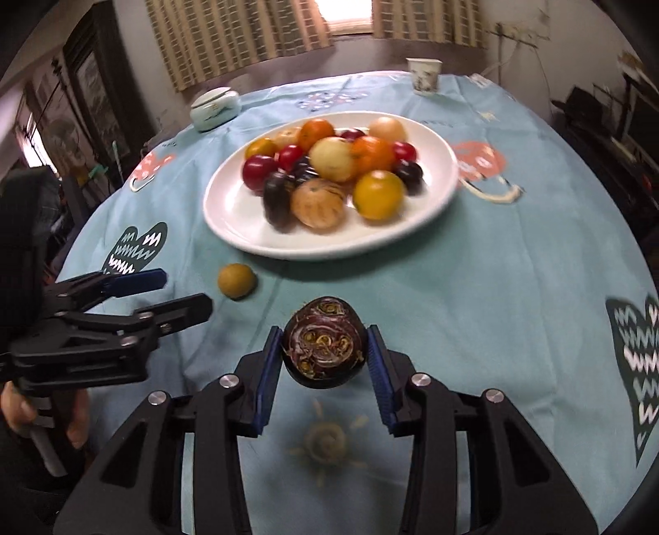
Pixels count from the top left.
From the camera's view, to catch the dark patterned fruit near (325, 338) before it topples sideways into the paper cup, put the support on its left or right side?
right
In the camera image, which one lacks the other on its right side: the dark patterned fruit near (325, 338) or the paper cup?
the paper cup
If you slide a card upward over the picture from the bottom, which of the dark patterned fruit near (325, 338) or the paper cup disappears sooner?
the dark patterned fruit
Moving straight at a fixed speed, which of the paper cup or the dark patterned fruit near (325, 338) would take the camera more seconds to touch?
the paper cup
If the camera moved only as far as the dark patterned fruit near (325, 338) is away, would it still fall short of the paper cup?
yes
